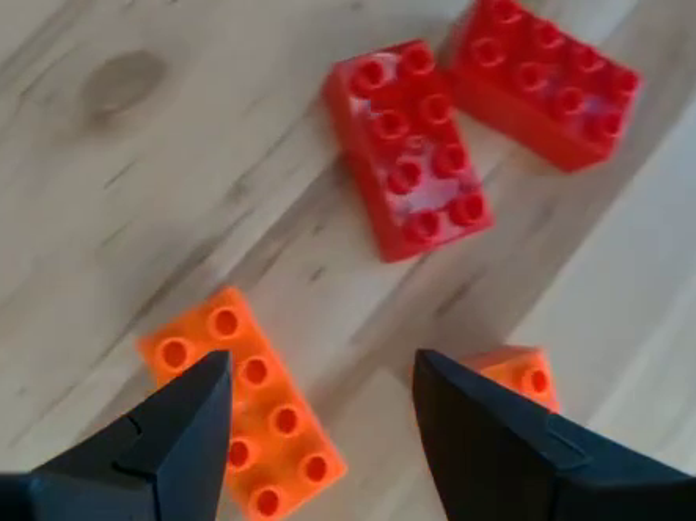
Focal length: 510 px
> Does the red block at column 387, row 99 lie to the left of the claw here? Return a boolean.
false
> Hey, how would you shift the red block at column 387, row 99 so it ends up where the orange block at column 286, row 463 is? Use the camera's left/right, up/down and forward/back. (Unit: cm)
3.1 to the left, then 10.6 down, then 1.2 back
